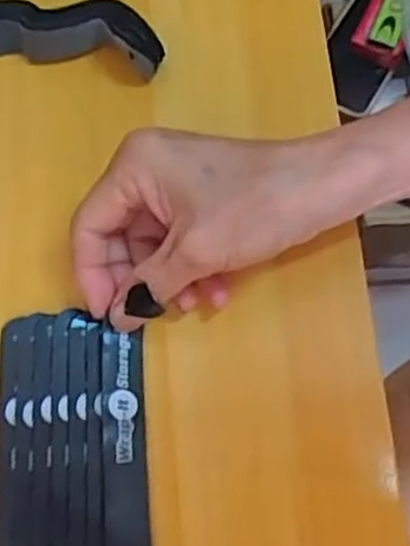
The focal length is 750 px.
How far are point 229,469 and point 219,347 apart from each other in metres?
0.05

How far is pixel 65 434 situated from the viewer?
12.48 inches

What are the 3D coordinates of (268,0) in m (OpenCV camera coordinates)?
(0.034, -0.146, 0.401)

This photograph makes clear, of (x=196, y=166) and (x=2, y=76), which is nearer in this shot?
(x=196, y=166)

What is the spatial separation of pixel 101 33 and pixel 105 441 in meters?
0.20

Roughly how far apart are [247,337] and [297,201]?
0.253ft

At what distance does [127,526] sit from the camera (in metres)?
0.30

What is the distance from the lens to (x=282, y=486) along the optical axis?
1.039ft

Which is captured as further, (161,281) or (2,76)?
(2,76)

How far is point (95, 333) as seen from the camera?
13.01 inches

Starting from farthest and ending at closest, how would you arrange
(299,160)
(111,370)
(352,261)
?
(352,261) → (111,370) → (299,160)

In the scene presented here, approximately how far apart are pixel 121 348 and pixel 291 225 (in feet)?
0.31

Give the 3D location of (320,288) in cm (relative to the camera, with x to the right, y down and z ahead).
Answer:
(5.4, 0.7, 35.5)

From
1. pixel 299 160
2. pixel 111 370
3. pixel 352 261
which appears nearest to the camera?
pixel 299 160

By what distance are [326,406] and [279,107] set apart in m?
0.15

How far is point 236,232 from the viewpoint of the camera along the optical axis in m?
0.30

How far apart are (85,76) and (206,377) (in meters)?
0.17

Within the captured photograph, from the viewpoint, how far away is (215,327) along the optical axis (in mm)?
343

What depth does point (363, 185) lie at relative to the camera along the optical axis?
0.30 metres

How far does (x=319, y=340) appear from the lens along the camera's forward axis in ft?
1.13

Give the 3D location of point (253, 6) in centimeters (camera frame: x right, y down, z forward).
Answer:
(2.6, -14.2, 40.0)

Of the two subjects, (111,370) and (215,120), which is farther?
(215,120)

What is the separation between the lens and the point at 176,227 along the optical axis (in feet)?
1.00
